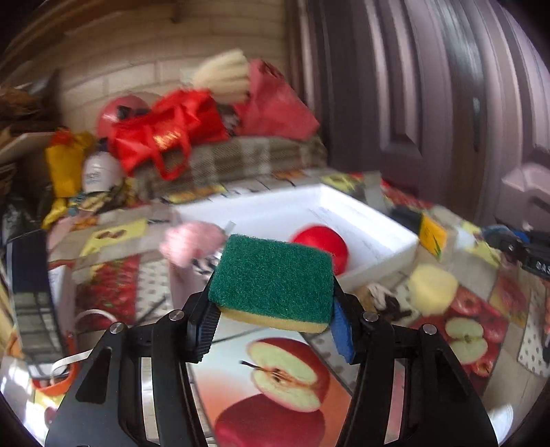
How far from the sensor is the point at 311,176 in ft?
2.082

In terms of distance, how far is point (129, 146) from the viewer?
52.3 centimetres

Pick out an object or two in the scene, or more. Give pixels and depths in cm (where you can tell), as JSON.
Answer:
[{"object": "green-and-yellow scouring sponge", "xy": [273, 280], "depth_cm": 9.9}, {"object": "white foam tray", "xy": [378, 261]}]

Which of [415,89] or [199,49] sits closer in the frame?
[415,89]

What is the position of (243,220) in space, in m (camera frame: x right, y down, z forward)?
(-0.051, -0.008, 0.376)

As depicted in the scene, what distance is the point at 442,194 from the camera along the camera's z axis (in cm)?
54.9

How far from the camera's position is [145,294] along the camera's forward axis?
217 mm

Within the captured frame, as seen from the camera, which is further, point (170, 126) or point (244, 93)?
point (244, 93)

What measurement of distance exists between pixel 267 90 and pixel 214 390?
2.647 feet

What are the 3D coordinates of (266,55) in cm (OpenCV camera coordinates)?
(-3.1, -90.3, 86.7)

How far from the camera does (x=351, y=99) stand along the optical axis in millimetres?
759

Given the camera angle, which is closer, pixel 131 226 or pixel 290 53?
pixel 131 226

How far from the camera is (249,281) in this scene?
9.8cm

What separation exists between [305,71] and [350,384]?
1034 millimetres

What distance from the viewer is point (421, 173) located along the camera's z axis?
62.4 centimetres

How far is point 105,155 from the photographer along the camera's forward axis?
576mm

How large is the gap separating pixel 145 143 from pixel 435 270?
749 mm

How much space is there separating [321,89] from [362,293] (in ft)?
2.857
